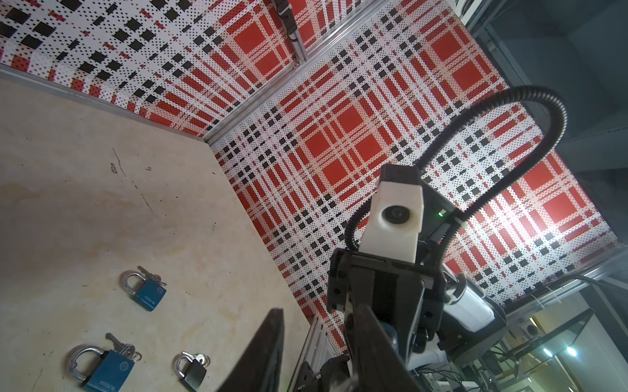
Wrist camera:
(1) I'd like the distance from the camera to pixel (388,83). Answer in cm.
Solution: 75.7
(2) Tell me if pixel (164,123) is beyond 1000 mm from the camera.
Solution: No.
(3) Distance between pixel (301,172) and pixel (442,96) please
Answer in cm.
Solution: 52.7
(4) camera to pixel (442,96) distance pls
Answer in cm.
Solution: 72.8
